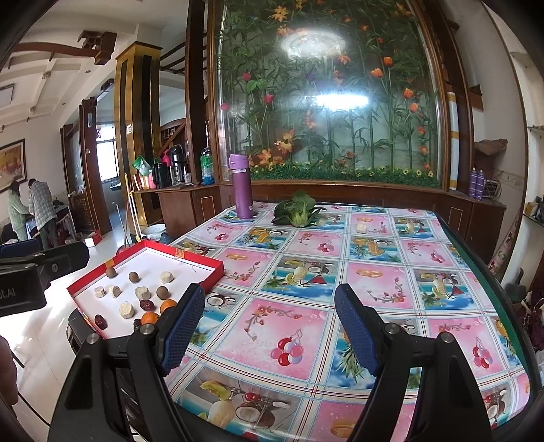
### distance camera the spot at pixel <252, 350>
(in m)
0.236 m.

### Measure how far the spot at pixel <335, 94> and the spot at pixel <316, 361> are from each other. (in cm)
154.7 cm.

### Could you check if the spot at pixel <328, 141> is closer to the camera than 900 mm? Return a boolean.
False

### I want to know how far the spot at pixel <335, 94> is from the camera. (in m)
1.204 m.

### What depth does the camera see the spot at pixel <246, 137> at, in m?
1.545 m.

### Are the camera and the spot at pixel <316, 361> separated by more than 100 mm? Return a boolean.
True

